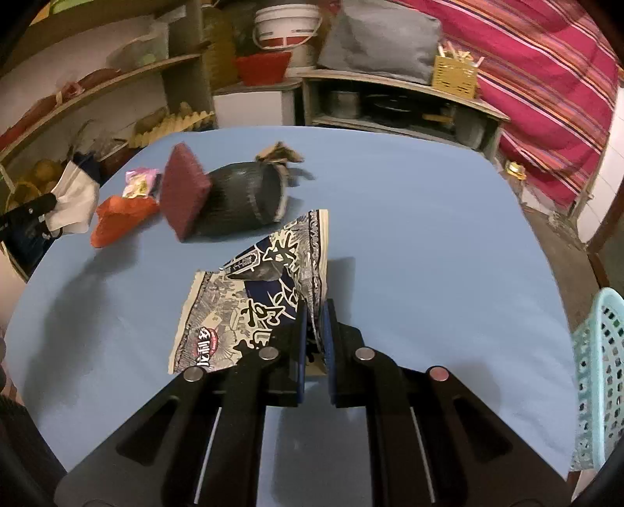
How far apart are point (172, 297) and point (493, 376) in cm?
25.6

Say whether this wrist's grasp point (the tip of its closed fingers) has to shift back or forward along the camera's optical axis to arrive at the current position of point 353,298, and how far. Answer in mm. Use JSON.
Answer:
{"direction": "forward", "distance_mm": 41}

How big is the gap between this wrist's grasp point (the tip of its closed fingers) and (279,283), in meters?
0.028

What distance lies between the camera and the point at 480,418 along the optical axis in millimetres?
42

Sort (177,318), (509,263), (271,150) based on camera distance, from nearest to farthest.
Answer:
(177,318)
(509,263)
(271,150)

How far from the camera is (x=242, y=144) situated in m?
0.353

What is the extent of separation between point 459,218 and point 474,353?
151 mm

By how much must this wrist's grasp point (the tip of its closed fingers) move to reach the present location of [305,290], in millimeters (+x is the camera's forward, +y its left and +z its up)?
(4, 5, 13)

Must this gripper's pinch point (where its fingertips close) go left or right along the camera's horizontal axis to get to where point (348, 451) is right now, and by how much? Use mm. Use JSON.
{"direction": "right", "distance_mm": 20}

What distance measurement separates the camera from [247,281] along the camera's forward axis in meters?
0.148

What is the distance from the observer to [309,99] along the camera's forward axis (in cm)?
79.4

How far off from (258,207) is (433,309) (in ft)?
0.524

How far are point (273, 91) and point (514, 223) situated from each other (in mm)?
801

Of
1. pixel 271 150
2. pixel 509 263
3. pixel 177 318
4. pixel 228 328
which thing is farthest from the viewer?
pixel 271 150

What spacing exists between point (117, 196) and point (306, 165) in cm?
23.5

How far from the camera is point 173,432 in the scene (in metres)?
0.040

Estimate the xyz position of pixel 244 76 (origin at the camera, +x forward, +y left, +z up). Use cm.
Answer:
(72.2, 25.6, 65.3)

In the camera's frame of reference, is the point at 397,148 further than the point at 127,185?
Yes

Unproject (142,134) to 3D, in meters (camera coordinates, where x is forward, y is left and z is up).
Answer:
(0.688, 0.659, 0.442)

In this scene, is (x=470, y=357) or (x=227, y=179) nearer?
(x=470, y=357)

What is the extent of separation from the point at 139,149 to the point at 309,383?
2.996ft

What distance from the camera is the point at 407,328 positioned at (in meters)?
0.152

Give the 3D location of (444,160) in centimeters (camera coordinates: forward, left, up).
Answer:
(31.4, -20.4, 13.5)

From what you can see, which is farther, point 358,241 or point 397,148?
point 397,148

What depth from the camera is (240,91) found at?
734 millimetres

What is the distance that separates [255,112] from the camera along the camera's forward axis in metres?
0.780

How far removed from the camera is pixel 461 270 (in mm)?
181
